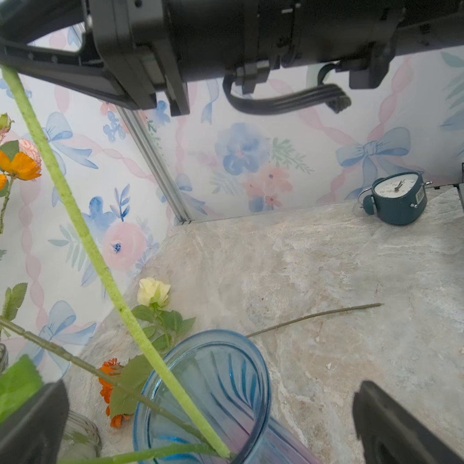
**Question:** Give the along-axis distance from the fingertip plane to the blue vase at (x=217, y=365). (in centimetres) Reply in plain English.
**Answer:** 10.2 centimetres along the approach axis.

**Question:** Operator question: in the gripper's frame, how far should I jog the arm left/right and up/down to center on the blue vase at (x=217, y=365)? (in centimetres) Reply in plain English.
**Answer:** Move the gripper 0.6 centimetres to the right and 11.2 centimetres down.

